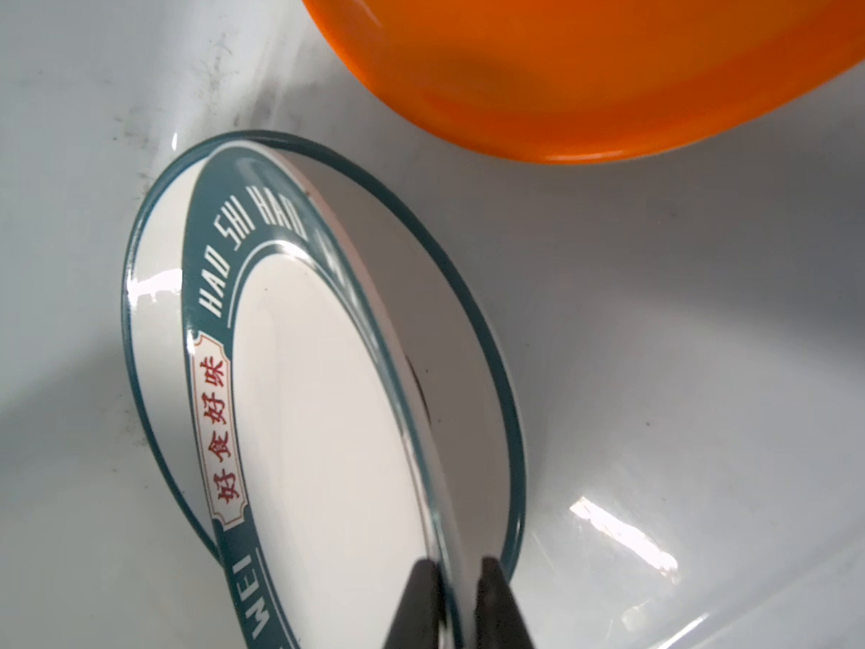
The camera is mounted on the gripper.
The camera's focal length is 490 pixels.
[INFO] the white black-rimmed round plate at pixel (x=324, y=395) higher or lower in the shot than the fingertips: higher
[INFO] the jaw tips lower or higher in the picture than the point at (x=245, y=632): higher
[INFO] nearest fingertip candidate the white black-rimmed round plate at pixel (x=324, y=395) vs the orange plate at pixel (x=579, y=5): the white black-rimmed round plate
